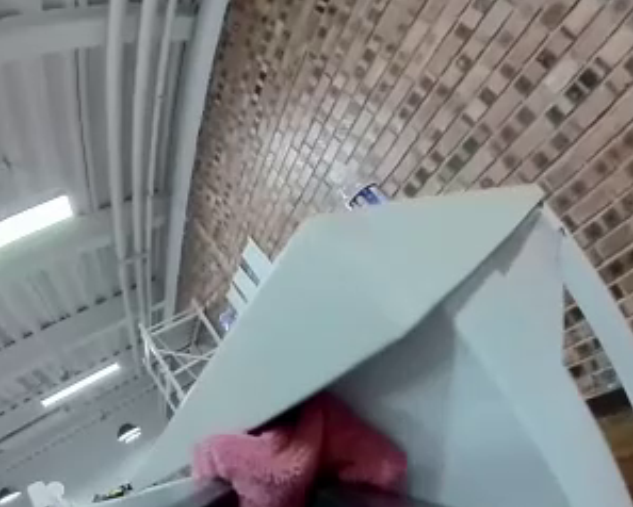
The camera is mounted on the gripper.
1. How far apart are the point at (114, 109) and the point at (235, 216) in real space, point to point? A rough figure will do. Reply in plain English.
approx 101 cm
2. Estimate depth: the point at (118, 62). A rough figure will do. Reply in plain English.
The point at (118, 62) sits about 151 cm away.
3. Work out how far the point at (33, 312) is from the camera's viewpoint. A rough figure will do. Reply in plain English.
Somewhere near 278 cm.
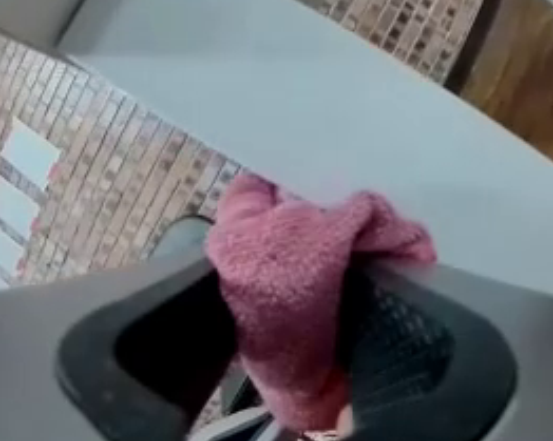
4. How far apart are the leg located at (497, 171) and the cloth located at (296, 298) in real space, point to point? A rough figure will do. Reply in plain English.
approx 8 cm
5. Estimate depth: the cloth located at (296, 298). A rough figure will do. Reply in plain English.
The cloth located at (296, 298) sits about 10 cm away.
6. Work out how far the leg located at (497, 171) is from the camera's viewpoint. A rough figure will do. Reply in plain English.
Somewhere near 10 cm.
